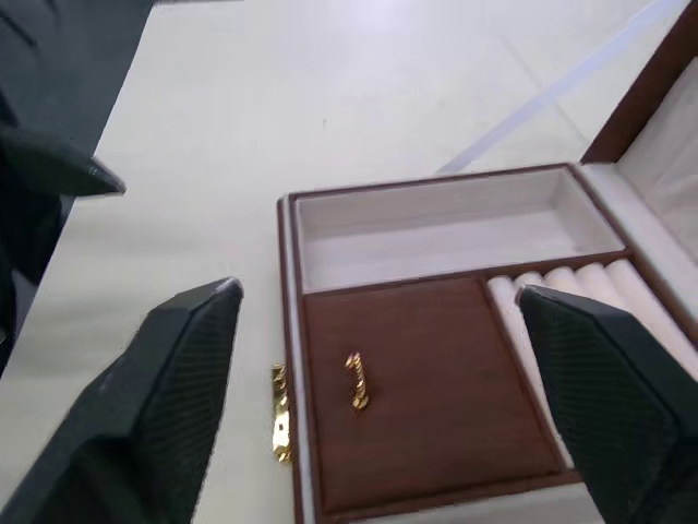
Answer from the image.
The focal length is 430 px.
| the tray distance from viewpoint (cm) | 15.0 |
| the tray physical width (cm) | 7.7 |
